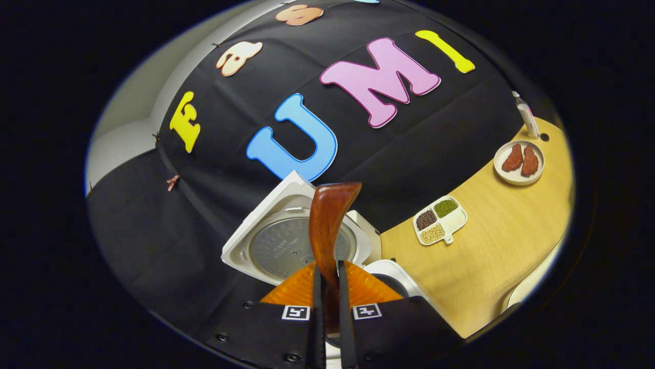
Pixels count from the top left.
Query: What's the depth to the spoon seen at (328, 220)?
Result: 10.2 cm
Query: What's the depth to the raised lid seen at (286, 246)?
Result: 26.6 cm
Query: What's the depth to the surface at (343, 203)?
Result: 10.2 cm
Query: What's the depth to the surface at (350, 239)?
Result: 27.7 cm
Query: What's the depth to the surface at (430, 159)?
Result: 49.0 cm
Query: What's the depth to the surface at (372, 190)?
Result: 60.5 cm
